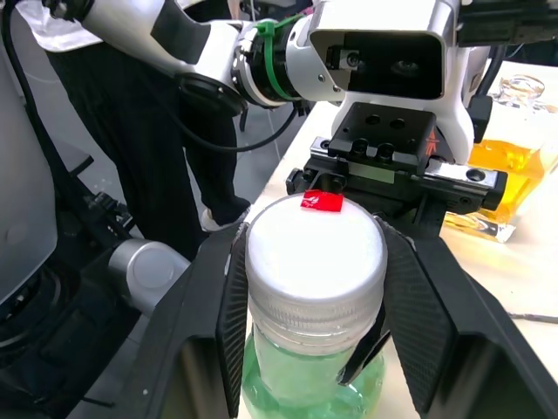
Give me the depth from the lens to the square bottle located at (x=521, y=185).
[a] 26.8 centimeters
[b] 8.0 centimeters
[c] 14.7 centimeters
[a] 26.8 centimeters
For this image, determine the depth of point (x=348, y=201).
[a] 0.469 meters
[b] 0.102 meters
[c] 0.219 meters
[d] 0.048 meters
[b] 0.102 meters
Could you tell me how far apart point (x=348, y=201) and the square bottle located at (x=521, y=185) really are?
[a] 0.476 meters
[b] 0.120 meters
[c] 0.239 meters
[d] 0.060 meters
[c] 0.239 meters
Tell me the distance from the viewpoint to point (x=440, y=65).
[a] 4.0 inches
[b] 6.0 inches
[a] 4.0 inches
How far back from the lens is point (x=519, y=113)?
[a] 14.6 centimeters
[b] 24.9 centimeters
[b] 24.9 centimeters
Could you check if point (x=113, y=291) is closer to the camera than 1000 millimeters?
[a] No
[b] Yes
[b] Yes
